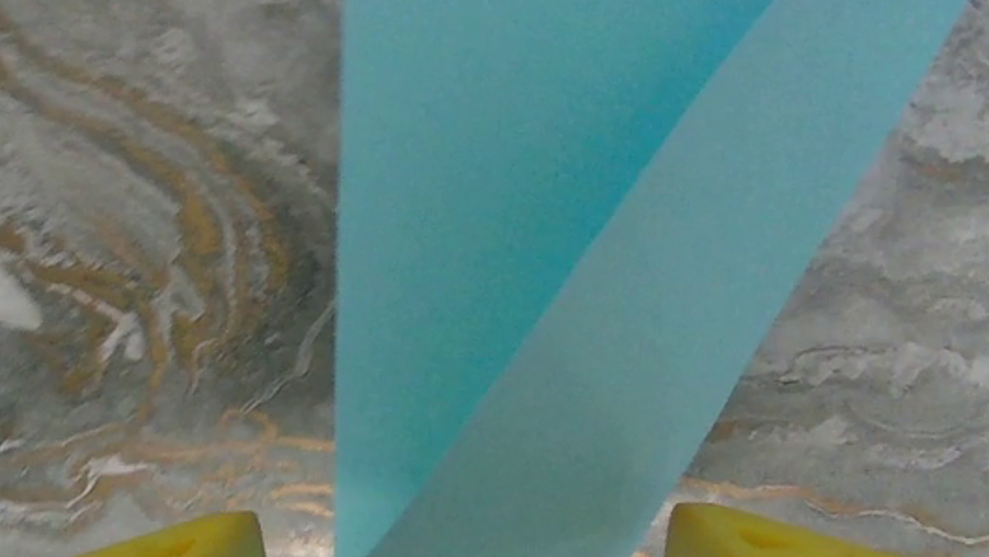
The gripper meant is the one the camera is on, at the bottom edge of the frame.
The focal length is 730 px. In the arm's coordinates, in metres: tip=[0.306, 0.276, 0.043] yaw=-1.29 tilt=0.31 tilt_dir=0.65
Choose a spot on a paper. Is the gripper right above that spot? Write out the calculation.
Paper: pixel (514, 287)
Going straight down, the gripper lands at: (484, 466)
Gap right in the picture ≈ 0.005 m
Gap up in the picture ≈ 0.031 m
Picture right, in the arm's axes = (cos(yaw), sin(yaw)) = (cos(-1.29), sin(-1.29)) = (0.277, -0.961)
Picture up, in the arm's axes = (-sin(yaw), cos(yaw)) = (0.961, 0.277)
Move = gap right × picture right + gap up × picture up = 0.005 × (0.277, -0.961) + 0.031 × (0.961, 0.277) = (0.031, 0.004) m
Target = tip + move = (0.306, 0.276) + (0.031, 0.004) = (0.337, 0.280) m
Length of the move = √(0.031² + 0.004²) = 0.031 m
Lined up (within 0.02 m)? 0.031 ≥ 0.02, so no
